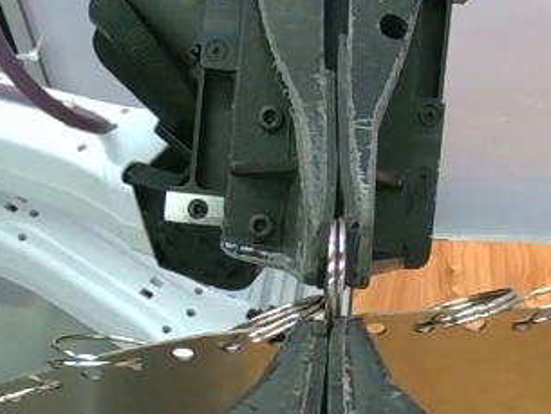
<question>Depth to point (x=488, y=268), please.</question>
<answer>699 mm.</answer>
<question>Determine whether point (x=179, y=76) or point (x=309, y=183) is closer to the camera.</question>
<answer>Point (x=309, y=183).</answer>
<question>the depth at point (x=441, y=221)?</question>
<answer>781 mm.</answer>
<question>What's the distance from my viewpoint to point (x=239, y=152)?</question>
<answer>215 mm.</answer>
<question>Is point (x=503, y=6) more distant from the camera than 300 mm?</question>
<answer>Yes.</answer>
